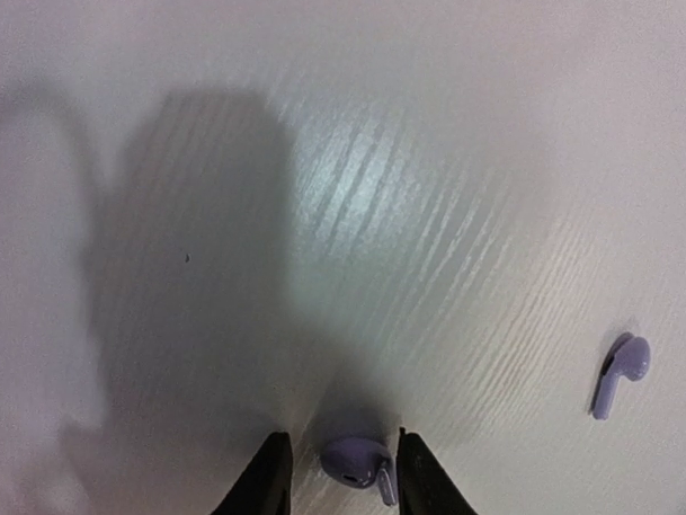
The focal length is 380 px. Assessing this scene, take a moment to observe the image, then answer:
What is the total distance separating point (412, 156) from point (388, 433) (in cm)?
7.5

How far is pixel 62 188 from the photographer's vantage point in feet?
0.253

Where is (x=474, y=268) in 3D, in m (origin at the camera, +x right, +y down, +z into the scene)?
(0.034, 0.003, 0.095)

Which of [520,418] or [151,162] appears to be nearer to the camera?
[151,162]

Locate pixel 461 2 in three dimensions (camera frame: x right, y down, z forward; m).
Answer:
(0.031, -0.067, 0.083)

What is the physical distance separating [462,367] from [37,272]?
11.9 cm

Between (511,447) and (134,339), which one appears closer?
(134,339)

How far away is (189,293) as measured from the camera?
86mm

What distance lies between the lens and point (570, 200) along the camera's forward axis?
9.7cm

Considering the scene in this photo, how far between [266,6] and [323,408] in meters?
0.102

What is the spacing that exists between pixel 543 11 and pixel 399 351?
106 mm

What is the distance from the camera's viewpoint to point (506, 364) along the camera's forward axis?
10.3cm

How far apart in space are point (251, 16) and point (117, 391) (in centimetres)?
10.2

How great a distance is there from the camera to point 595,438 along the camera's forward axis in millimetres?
118

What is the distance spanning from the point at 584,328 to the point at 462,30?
0.316ft

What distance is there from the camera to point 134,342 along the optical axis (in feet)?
0.283

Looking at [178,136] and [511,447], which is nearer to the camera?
[178,136]

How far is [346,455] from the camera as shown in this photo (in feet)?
0.307

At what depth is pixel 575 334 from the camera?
105 mm

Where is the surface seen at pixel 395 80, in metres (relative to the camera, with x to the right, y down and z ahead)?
(0.013, -0.042, 0.084)

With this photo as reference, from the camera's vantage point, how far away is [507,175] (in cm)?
9.2
